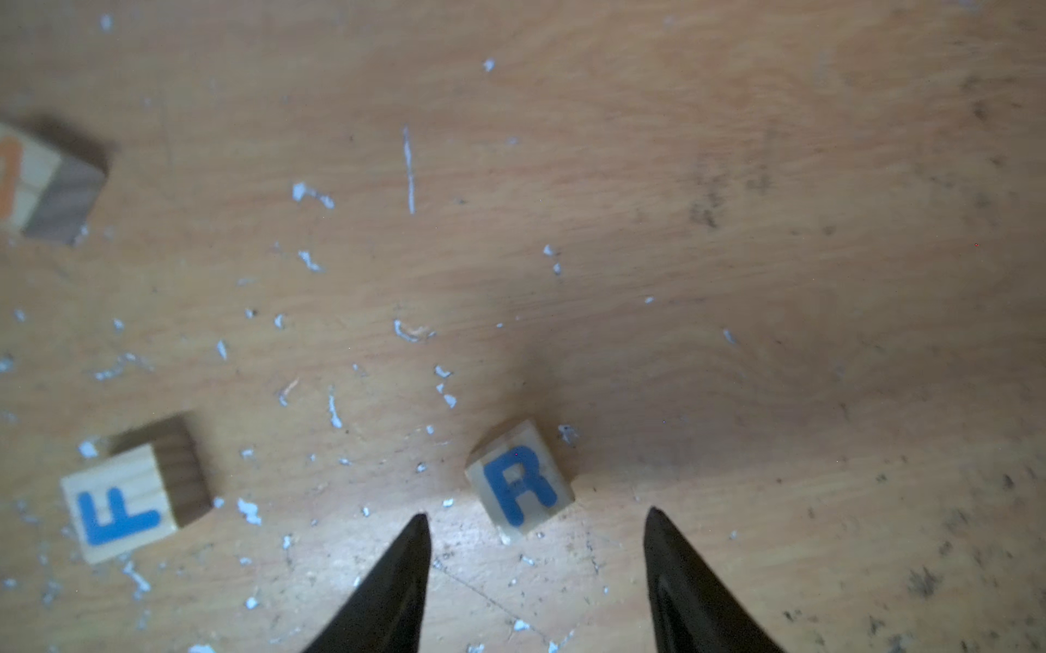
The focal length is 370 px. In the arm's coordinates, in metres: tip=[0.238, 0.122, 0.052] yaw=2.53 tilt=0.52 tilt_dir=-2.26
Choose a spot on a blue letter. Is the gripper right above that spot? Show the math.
Blue letter: pixel (506, 491)
Going straight down, the gripper lands at: (520, 486)
Offset right in the image ≈ -0.005 m
Offset up in the image ≈ -0.001 m
Image right, in the arm's axes = (cos(yaw), sin(yaw)) = (cos(2.53), sin(2.53)) = (-0.819, 0.574)
Image up, in the arm's axes = (-sin(yaw), cos(yaw)) = (-0.574, -0.819)
Move = offset right · image right + offset up · image up = -0.005 · (-0.819, 0.574) + (-0.001) · (-0.574, -0.819) = (0.005, -0.002) m
New position = tip + move = (0.238, 0.122) + (0.005, -0.002) = (0.243, 0.120) m
Distance to move = √(0.005² + (-0.002)²) = 0.005 m
Lined up (within 0.02 m)? 0.005 < 0.02, so yes
